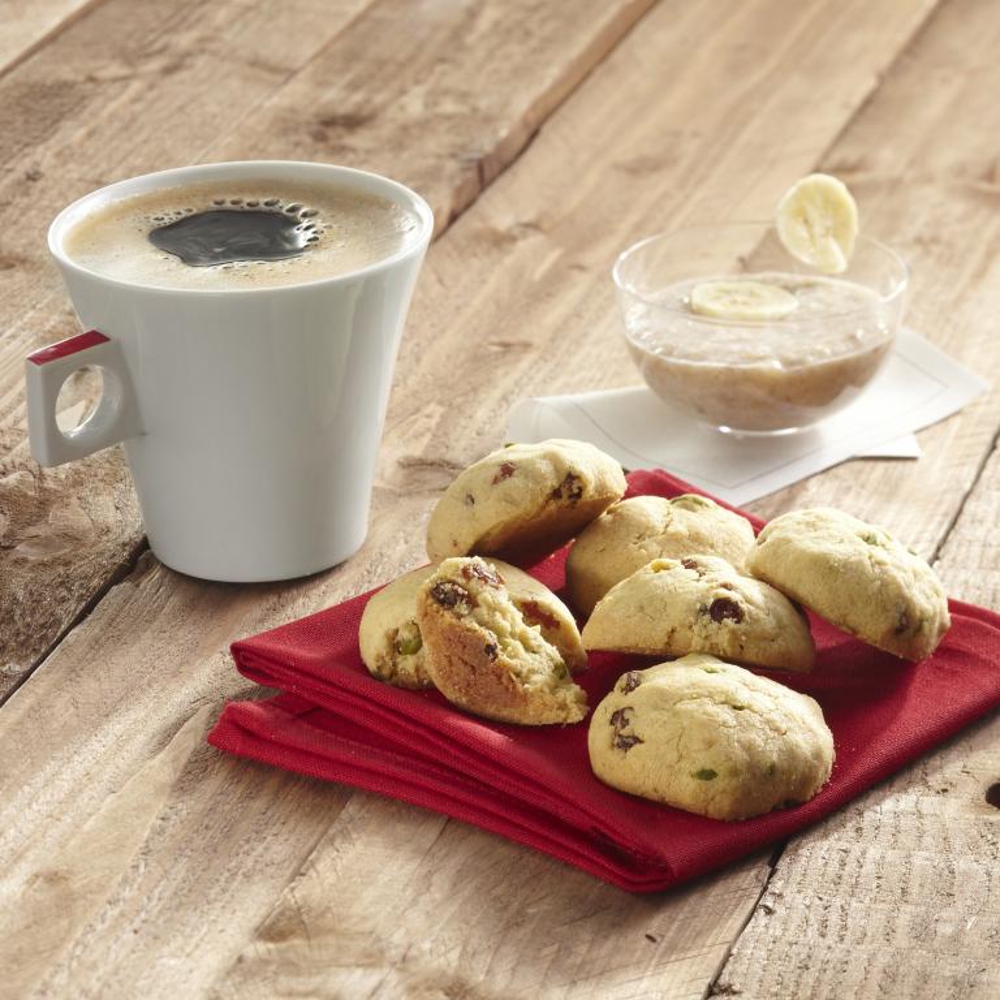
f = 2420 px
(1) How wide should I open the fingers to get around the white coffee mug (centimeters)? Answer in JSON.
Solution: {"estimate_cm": 8.9}
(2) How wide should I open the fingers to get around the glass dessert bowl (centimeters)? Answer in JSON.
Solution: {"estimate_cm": 7.7}
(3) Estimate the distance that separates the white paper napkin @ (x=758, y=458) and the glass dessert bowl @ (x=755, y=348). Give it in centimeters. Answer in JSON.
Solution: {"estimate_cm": 3.3}
